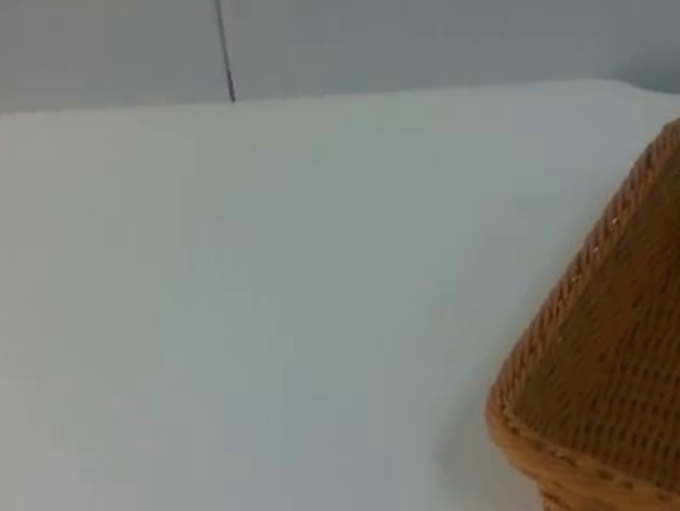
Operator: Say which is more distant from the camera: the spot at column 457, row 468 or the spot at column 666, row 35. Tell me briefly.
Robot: Looks like the spot at column 666, row 35.
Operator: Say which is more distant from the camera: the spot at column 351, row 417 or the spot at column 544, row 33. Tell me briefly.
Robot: Looks like the spot at column 544, row 33.
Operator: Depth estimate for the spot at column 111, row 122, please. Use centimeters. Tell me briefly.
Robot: Around 80.0 centimetres.
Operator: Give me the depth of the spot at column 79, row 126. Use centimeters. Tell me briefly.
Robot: Its depth is about 79.8 centimetres.
